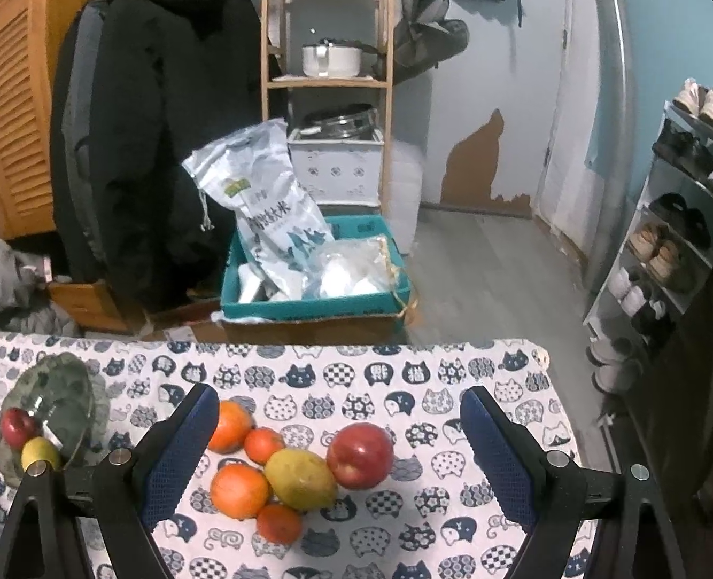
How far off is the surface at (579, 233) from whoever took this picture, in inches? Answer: Close to 55.1 inches.
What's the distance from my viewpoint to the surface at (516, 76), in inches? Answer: 47.9 inches, roughly.
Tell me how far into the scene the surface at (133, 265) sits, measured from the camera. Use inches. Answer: The depth is 23.4 inches.
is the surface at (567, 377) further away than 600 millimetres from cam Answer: Yes
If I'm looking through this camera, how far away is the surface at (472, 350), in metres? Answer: Maybe 0.451 metres.
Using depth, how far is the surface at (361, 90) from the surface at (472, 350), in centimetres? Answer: roughly 84.2 centimetres
